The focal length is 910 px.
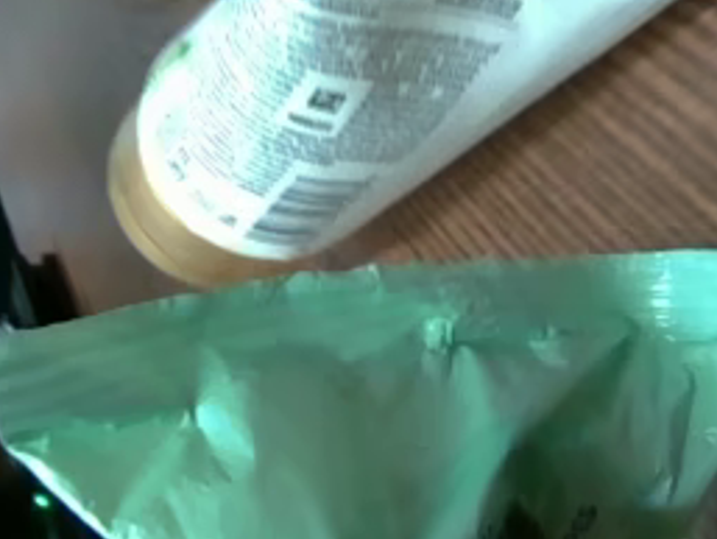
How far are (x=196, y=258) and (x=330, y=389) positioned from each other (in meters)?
0.094

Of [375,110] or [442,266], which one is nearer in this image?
[442,266]

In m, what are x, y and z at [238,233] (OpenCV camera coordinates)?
(-0.020, -0.006, 0.152)

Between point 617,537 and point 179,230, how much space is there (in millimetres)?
96

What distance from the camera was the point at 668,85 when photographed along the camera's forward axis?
0.120 metres

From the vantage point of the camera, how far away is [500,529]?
81 mm

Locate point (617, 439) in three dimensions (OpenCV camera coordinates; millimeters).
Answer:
(28, 18, 96)

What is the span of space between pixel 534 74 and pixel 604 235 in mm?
30

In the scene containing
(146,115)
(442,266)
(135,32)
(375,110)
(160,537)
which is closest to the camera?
(160,537)

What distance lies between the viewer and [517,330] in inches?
3.62

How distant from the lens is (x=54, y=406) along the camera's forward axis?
3.16 inches

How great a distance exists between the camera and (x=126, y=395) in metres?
0.081

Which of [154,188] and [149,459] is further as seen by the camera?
[154,188]

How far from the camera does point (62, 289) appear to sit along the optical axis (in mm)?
447

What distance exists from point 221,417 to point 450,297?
2.8cm

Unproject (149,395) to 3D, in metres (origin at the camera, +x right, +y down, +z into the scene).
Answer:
(-0.018, 0.011, 0.081)

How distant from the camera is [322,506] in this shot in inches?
2.94

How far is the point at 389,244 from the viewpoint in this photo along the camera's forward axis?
0.186m

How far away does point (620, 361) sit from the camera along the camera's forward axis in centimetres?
9.6

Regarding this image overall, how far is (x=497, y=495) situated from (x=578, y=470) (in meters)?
0.016

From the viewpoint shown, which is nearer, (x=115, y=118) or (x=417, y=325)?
(x=417, y=325)

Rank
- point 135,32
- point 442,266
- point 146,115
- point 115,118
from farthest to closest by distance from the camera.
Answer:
1. point 115,118
2. point 135,32
3. point 146,115
4. point 442,266

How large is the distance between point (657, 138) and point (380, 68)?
4.1 centimetres
